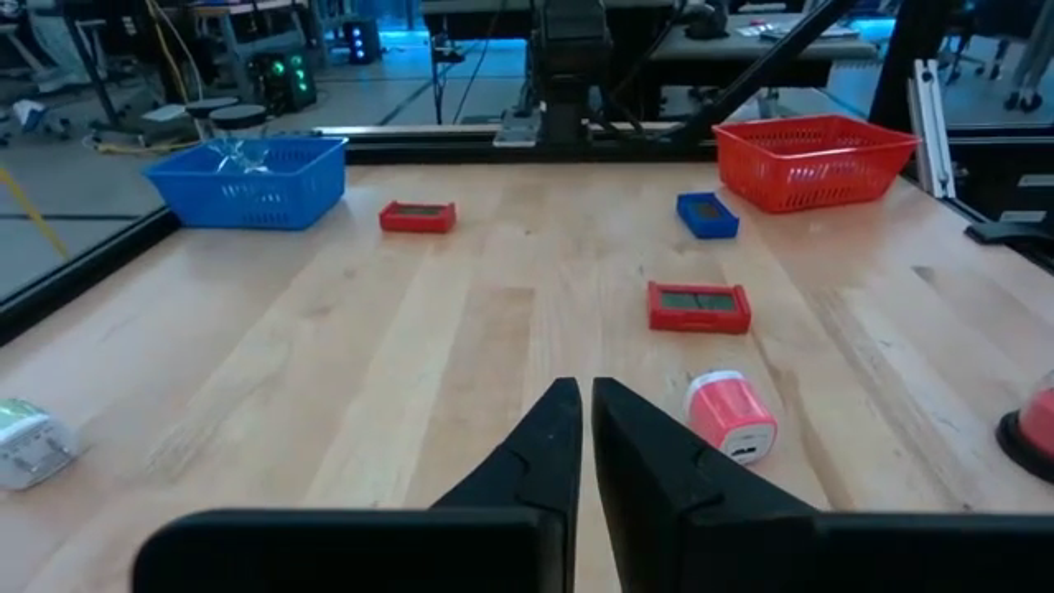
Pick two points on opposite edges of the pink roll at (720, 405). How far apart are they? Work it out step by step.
Real size ~ 4.5 cm
Opposite edges: (694, 379), (766, 451)
Apparent size = sqrt((766 - 694)**2 + (451 - 379)**2) = 102 px
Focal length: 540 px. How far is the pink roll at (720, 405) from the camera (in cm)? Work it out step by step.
Distance = focal length * real size / apparent size = 540 * 4.5 / 102 = 23.8 cm
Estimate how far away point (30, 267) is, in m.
2.18
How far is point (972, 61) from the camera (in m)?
3.81
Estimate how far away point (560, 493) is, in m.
0.06
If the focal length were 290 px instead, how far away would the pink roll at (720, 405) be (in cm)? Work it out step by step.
Distance = focal length * real size / apparent size = 290 * 4.5 / 102 = 12.8 cm
